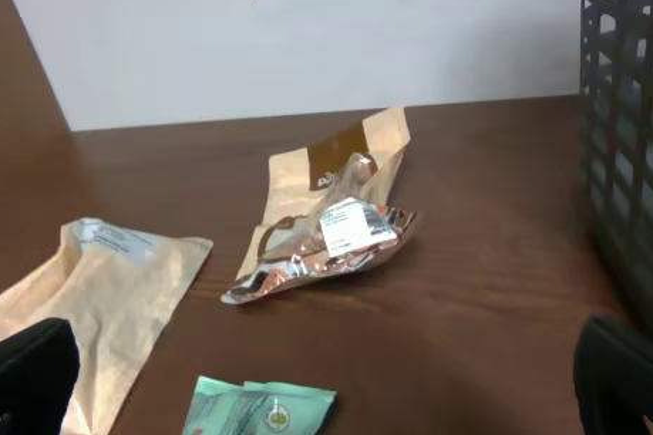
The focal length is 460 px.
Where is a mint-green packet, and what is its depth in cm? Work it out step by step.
Pixel: (256, 410)
Opposite edges: (191, 407), (329, 407)
Apparent size = 329 - 191 = 138 px
Physical size ≈ 7.5 cm
Depth = focal length · physical size / apparent size = 460 · 7.5 / 138 = 25.0 cm
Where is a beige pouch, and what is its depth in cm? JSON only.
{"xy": [111, 283], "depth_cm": 34.8}
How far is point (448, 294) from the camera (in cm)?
32.5
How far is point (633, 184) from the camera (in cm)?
25.4
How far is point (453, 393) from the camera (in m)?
0.263
